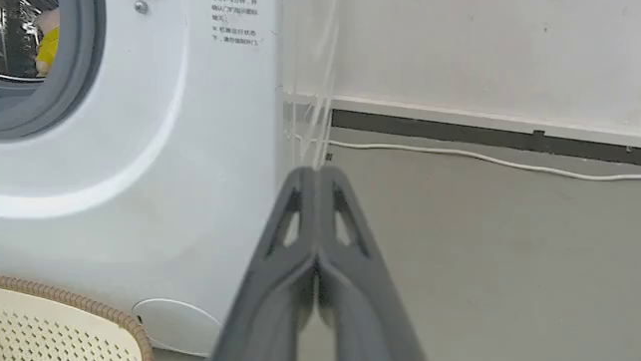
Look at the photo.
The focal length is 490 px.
<question>how far is point [625, 171] from point [613, 85] in real life
In cm, please.</question>
<answer>17.6 centimetres</answer>
<question>Checking: how far is point [541, 3] from my camera right now? In cm, please.</question>
<answer>78.1 centimetres</answer>
<question>State how much farther from the camera point [613, 85] is than point [304, 62]. In cm, please.</question>
<answer>43.4 centimetres</answer>
<question>What is the distance between the camera and point [504, 102]? In cm, please.</question>
<answer>90.3 centimetres</answer>
<question>Can you estimate how far point [160, 275] is from point [304, 62]? In cm, please.</question>
<answer>25.6 centimetres</answer>
<question>How far apart are point [504, 102] and point [541, 3] in real space, point to point? In cm, please.</question>
<answer>18.7 centimetres</answer>
